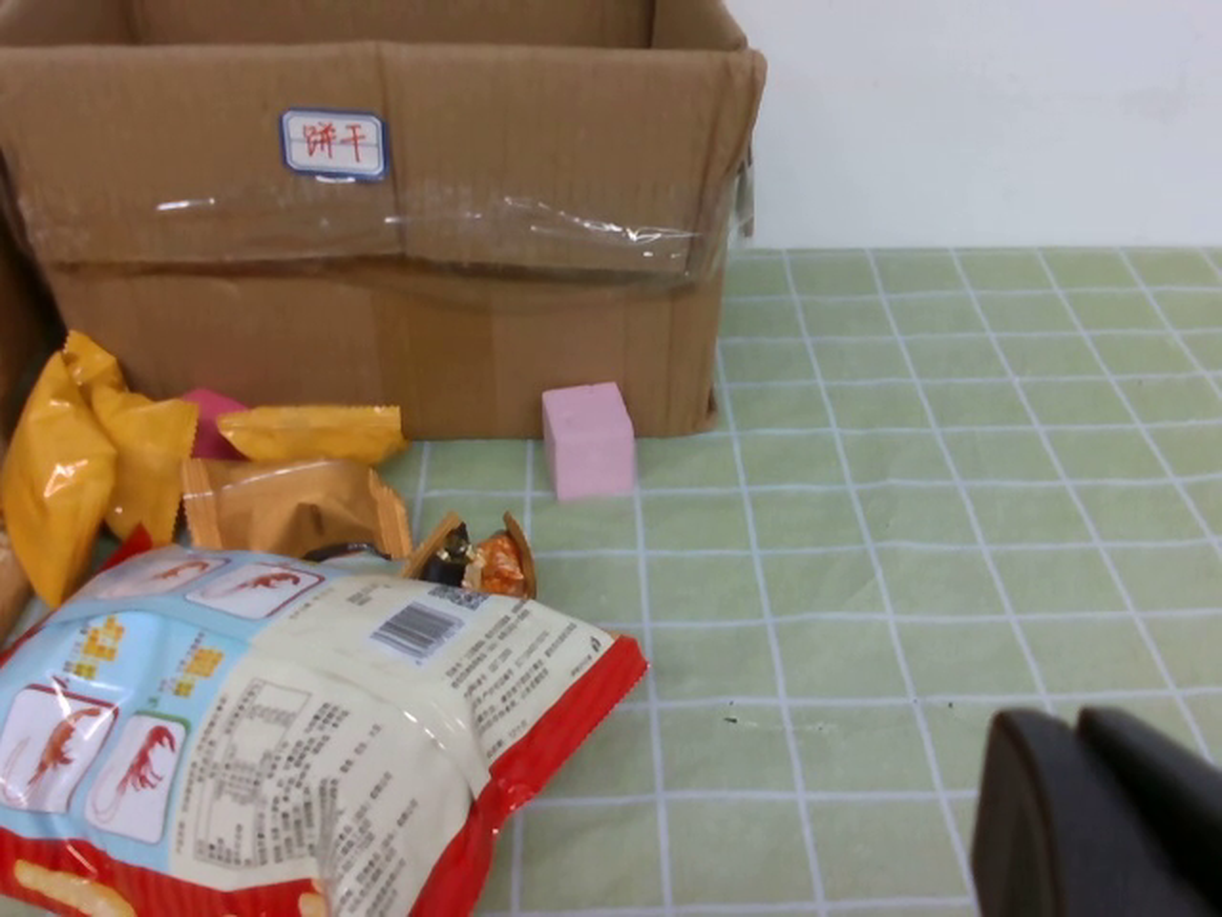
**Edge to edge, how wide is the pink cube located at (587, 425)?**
About 0.038 meters

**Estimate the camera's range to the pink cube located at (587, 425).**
About 0.512 meters

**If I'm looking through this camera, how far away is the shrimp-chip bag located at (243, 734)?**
About 0.352 meters

